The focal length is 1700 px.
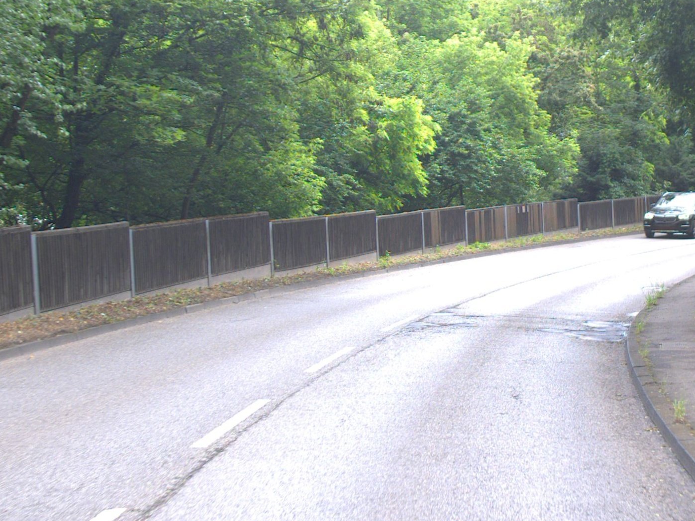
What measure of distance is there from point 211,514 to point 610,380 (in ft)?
29.6

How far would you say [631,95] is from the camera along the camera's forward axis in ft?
229

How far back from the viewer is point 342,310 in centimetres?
2698

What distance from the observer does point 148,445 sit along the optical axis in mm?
12006

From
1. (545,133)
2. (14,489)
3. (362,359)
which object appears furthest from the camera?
(545,133)

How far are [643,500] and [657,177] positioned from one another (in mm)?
60453

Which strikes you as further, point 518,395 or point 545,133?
point 545,133

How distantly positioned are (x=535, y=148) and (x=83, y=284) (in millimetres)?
39482

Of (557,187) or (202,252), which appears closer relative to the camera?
(202,252)

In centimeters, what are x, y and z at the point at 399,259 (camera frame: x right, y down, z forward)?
(123, -3, 4071)

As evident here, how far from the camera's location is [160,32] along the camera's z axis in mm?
30215

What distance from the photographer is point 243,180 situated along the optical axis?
38.1 m

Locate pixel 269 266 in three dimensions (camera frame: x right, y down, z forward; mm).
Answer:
(-1434, 115, 31589)

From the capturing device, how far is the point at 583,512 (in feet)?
31.2

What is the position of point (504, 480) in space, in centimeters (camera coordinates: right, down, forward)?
(98, 136, 1060)

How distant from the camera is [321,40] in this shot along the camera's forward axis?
35912mm

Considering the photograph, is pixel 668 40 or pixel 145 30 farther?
pixel 145 30

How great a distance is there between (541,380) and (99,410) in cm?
524

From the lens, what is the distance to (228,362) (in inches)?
721

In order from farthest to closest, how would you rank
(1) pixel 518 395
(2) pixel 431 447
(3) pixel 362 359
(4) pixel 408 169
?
(4) pixel 408 169, (3) pixel 362 359, (1) pixel 518 395, (2) pixel 431 447

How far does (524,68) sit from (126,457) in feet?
149

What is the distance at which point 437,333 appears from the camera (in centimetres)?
2304

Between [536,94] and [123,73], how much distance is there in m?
28.3
